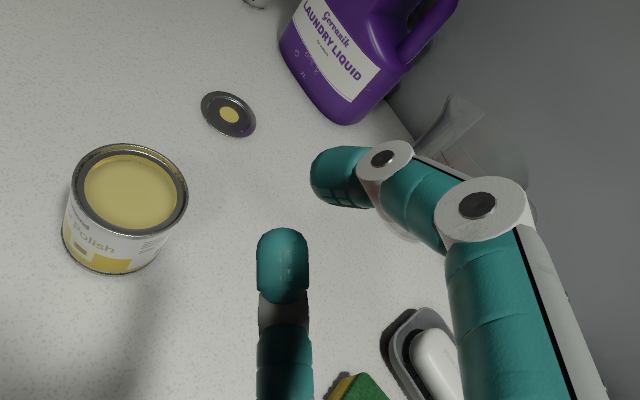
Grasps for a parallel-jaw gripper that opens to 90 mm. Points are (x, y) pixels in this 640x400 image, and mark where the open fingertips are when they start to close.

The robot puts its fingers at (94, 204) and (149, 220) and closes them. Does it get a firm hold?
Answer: No

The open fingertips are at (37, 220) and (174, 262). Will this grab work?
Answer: Yes

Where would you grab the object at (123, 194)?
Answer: [[55, 192], [181, 235]]

